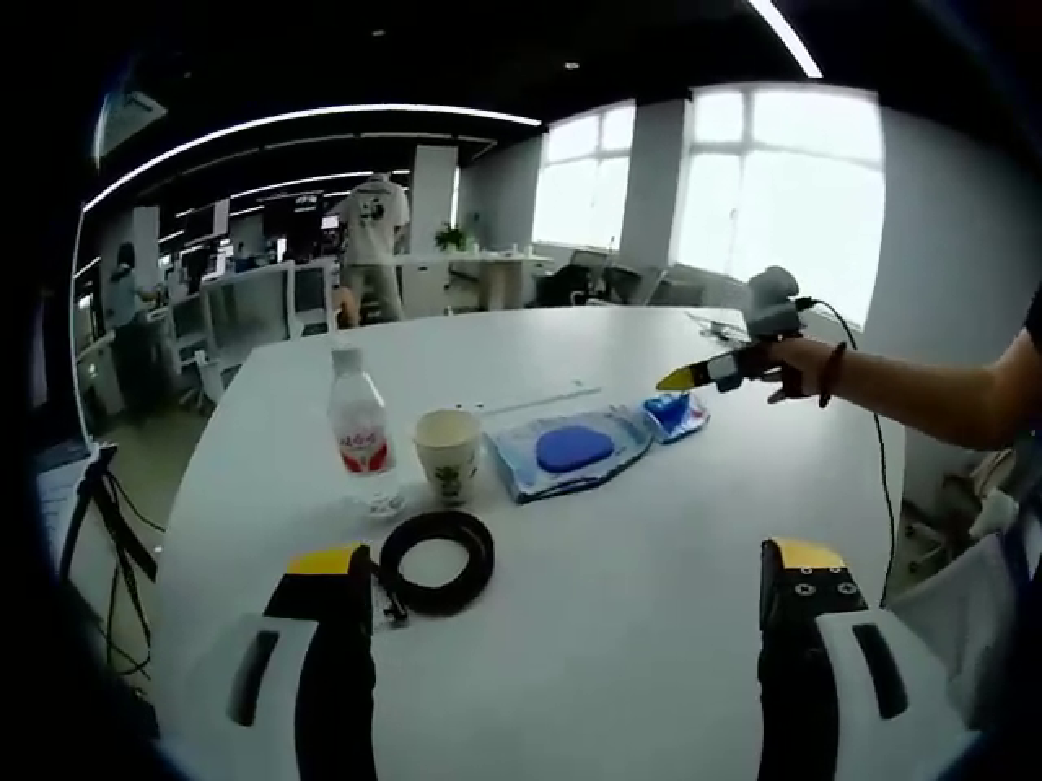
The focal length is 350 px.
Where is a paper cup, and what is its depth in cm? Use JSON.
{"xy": [443, 456], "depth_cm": 30.3}
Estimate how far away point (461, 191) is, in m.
5.842
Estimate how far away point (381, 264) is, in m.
2.158
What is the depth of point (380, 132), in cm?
329.6
